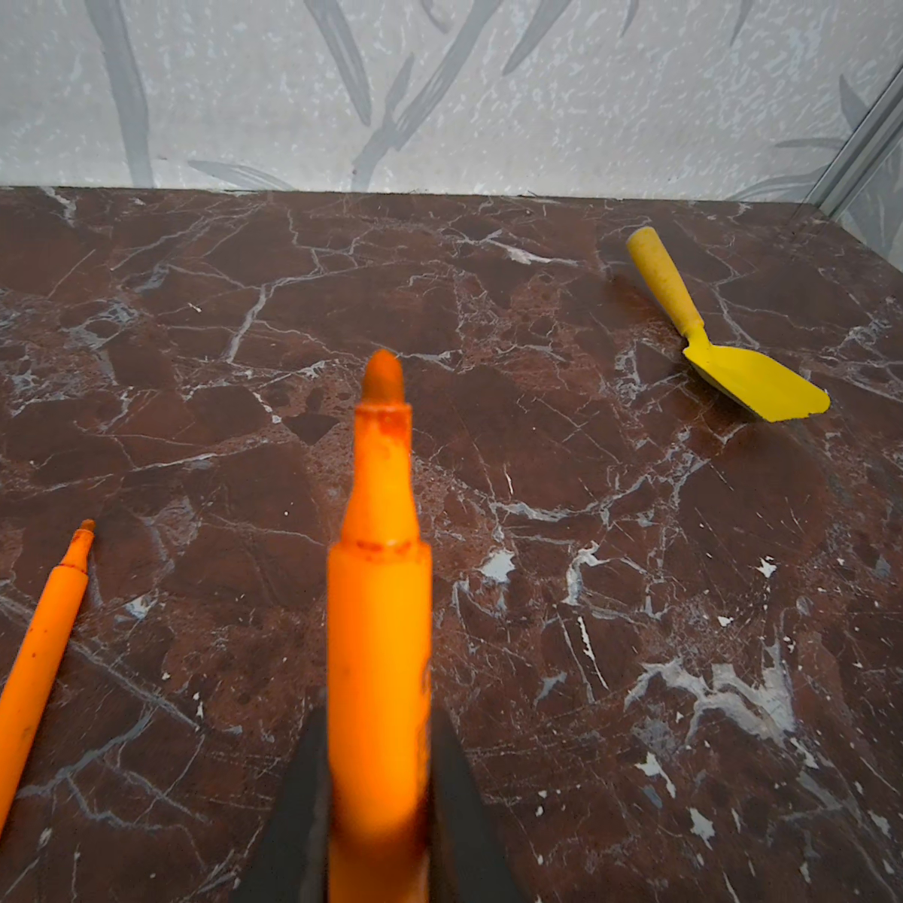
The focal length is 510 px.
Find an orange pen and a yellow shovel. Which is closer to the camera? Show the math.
Orange pen: at (377, 703), depth: about 6.8 cm
Yellow shovel: at (768, 387), depth: about 35.7 cm
Depths: 6.8 < 35.7
Closer to the camera: orange pen
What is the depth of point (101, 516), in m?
0.25
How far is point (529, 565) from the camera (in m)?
0.27
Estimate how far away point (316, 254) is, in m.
0.41
